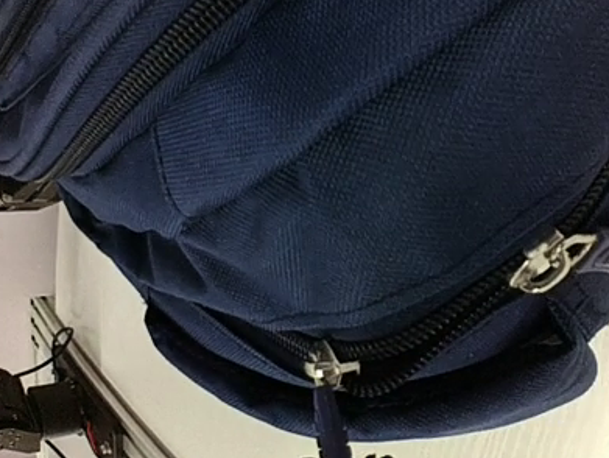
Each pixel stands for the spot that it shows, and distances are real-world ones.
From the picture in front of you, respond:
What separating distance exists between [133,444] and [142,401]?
52 millimetres

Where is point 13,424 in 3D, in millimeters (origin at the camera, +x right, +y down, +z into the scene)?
(-305, 202, 479)

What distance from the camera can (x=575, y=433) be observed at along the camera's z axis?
195 mm

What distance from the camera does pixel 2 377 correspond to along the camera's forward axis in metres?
0.51

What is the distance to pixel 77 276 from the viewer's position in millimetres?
607

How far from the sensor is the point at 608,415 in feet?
0.61

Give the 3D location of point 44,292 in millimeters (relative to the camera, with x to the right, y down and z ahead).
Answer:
(-375, 92, 710)

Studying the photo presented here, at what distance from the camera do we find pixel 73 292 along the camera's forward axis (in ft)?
2.04

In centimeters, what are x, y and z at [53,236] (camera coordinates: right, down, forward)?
(-35.1, 1.2, 69.7)

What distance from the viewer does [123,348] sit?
51.1 cm

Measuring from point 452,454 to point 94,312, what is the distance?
0.45 m

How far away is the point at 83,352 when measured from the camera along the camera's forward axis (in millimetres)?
611

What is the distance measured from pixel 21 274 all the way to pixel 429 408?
27.69 inches

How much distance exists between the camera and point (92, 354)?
1.914ft

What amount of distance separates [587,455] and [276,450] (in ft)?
0.69

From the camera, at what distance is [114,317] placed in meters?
0.52

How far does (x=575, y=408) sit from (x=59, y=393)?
53.7 cm
